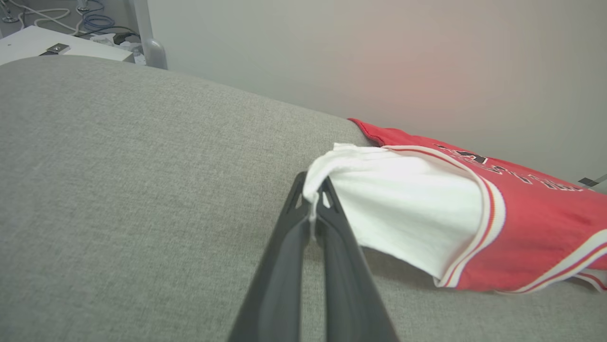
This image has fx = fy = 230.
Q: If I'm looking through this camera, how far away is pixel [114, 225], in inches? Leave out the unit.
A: 5.5
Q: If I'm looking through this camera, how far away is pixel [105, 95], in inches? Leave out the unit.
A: 8.4
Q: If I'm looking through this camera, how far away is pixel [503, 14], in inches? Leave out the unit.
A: 13.2
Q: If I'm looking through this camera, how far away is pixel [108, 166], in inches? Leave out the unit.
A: 6.5
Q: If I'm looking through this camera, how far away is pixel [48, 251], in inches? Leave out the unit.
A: 4.8
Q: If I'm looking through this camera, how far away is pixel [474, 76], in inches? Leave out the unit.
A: 15.9
